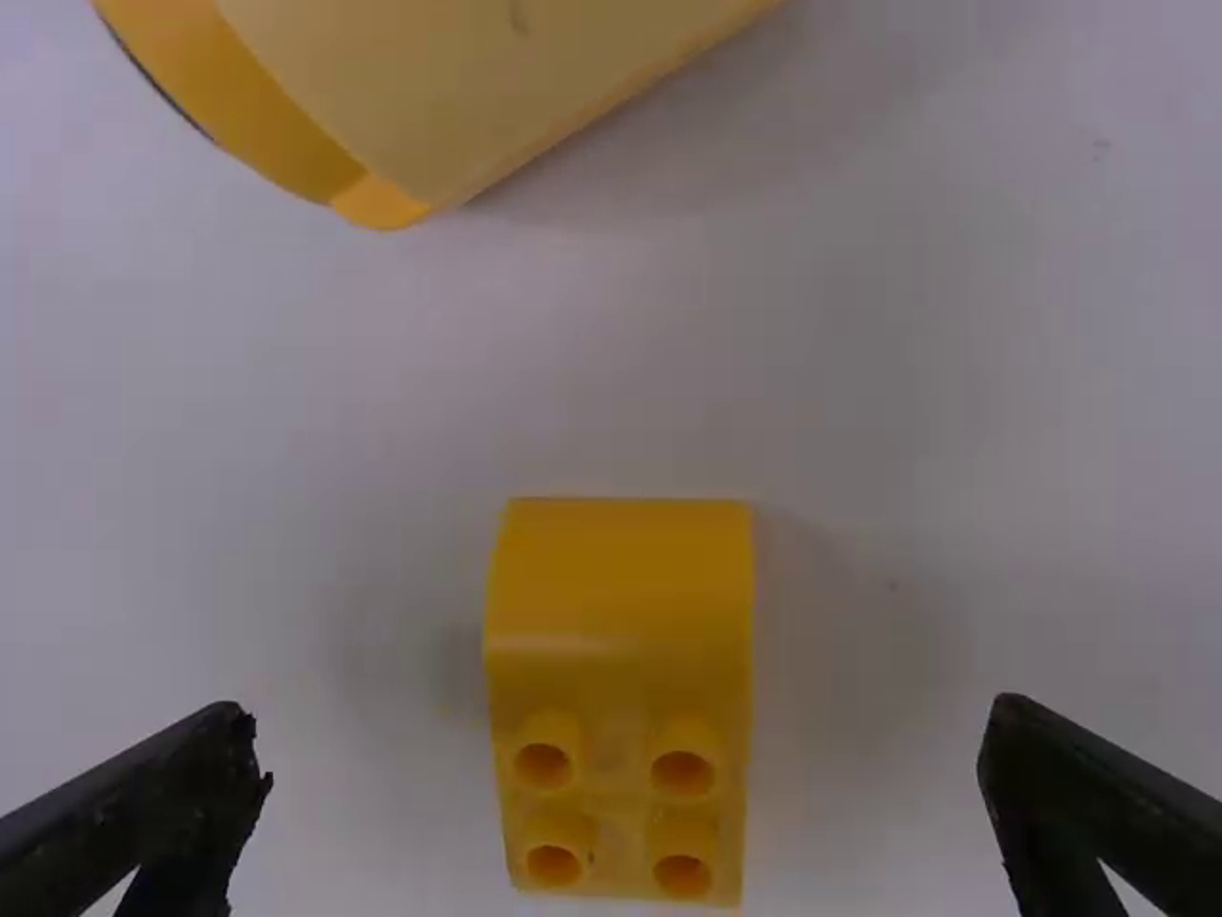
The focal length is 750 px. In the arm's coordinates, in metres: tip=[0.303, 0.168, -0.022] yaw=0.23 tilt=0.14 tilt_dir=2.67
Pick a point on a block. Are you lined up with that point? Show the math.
Block: at (621, 612)
Spot straight below the gripper: (618, 742)
Offset right in the picture: about 0.001 m
Offset up in the picture: about 0.021 m
Picture right, in the arm's axes = (cos(yaw), sin(yaw)) = (cos(0.23), sin(0.23)) = (0.974, 0.228)
Picture up, in the arm's axes = (-sin(yaw), cos(yaw)) = (-0.228, 0.974)
Move = offset right * picture right + offset up * picture up = 0.001 * (0.974, 0.228) + 0.021 * (-0.228, 0.974) = (-0.004, 0.021) m
Target = tip + move = (0.303, 0.168) + (-0.004, 0.021) = (0.299, 0.189) m
Length of the move = sqrt((-0.004)^2 + 0.021^2) = 0.021 m
Lined up (within 0.02 m)? 0.021 >= 0.02, so no
